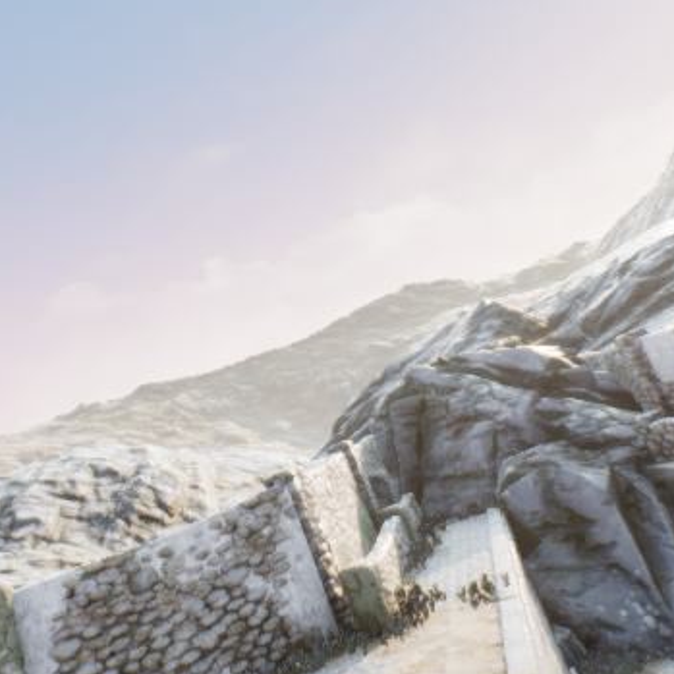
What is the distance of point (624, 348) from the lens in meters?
19.3

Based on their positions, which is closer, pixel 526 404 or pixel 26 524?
pixel 26 524

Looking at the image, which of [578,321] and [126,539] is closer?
[126,539]

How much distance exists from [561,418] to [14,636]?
15.8 metres

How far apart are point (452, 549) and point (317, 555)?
17.3 ft

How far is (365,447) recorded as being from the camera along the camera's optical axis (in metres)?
23.2

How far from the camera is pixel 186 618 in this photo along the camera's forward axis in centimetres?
1215

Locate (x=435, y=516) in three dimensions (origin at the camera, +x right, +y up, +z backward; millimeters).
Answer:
(2793, -5377, -21436)

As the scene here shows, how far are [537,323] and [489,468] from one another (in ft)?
42.6

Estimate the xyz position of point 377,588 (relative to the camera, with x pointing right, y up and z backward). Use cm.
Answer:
(59, -458, -1293)

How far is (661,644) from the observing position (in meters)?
16.9

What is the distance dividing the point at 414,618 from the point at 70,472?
1468cm

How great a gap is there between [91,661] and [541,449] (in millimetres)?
13068

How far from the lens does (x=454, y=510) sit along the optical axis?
21.3 meters

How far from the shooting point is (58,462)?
24396 mm

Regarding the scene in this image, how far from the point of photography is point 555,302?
33.1 m

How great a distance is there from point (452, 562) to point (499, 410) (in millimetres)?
5997

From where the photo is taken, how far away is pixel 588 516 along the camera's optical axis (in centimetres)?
1828

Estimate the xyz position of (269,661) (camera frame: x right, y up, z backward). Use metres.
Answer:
(-1.41, -5.85, -12.56)

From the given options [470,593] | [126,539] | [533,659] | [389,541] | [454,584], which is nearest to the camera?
[533,659]

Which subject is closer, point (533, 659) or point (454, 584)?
point (533, 659)

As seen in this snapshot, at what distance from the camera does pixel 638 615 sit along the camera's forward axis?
1720 cm

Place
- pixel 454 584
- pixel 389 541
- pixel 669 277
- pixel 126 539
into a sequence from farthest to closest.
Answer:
pixel 669 277 > pixel 126 539 > pixel 389 541 > pixel 454 584
